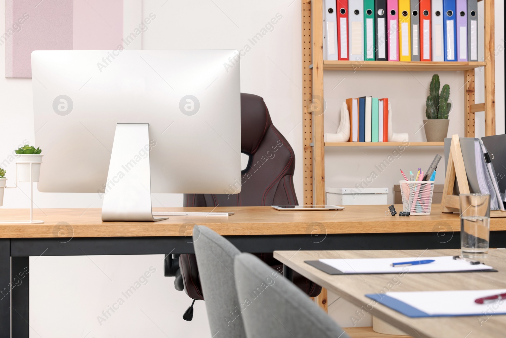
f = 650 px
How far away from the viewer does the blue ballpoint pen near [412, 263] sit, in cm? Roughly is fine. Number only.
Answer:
145
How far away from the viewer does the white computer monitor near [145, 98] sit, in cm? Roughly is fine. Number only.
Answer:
193
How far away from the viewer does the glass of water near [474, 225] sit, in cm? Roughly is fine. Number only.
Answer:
149
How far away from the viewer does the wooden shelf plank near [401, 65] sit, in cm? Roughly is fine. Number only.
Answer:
325
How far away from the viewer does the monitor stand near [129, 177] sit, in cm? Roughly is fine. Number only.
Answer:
192
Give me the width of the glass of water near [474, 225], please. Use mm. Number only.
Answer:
68
